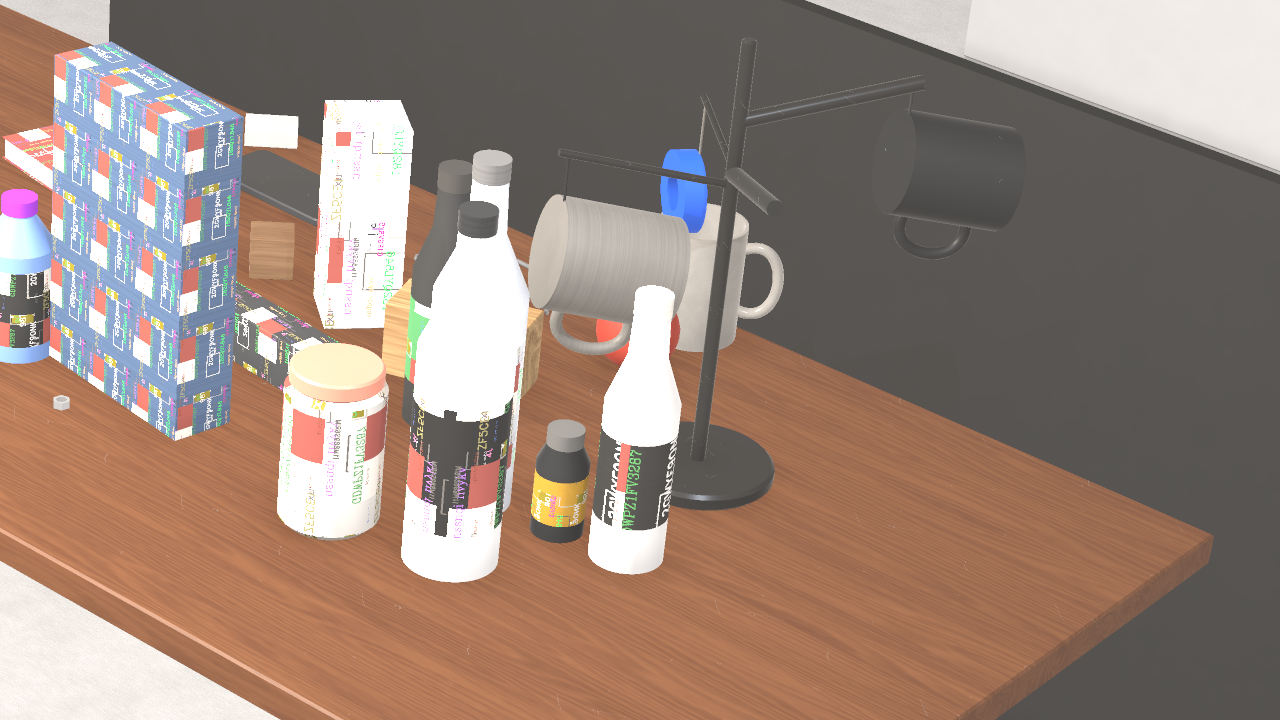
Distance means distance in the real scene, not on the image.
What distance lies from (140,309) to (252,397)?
14.3cm

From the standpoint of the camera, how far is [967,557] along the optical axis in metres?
2.597

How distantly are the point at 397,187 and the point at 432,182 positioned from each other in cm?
80.8

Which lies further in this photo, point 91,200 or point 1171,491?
point 1171,491

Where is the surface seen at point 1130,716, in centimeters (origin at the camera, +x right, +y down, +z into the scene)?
(49.1, 35.7, 321.9)

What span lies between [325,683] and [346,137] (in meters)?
0.592

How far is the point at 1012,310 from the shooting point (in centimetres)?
315.3

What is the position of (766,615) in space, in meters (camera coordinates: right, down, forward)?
(0.098, 0.198, 2.487)

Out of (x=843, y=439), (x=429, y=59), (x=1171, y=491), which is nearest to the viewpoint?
(x=843, y=439)

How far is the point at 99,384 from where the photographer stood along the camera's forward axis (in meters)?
2.696

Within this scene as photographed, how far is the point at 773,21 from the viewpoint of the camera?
322.4 cm

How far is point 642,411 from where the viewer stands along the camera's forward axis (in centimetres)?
245.6

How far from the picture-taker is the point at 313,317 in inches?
112.39

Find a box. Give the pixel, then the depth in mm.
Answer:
(361, 211), 2790 mm

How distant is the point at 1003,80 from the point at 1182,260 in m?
0.246

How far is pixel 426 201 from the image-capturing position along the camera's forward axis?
309.3 cm

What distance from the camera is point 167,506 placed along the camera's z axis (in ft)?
8.341

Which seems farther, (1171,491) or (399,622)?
(1171,491)
